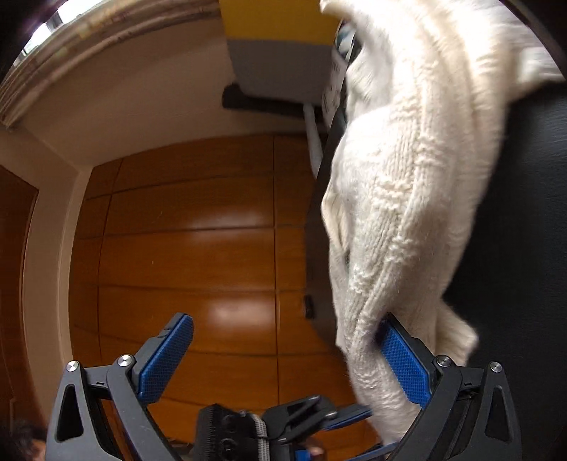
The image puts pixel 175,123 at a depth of 121.6 cm.
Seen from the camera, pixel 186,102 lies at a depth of 106.3 cm.
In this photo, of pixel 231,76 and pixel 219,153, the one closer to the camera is pixel 231,76.
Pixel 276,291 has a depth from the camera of 112.5 cm.
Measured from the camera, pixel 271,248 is 119.4 cm away.
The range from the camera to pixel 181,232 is 119.0 cm.
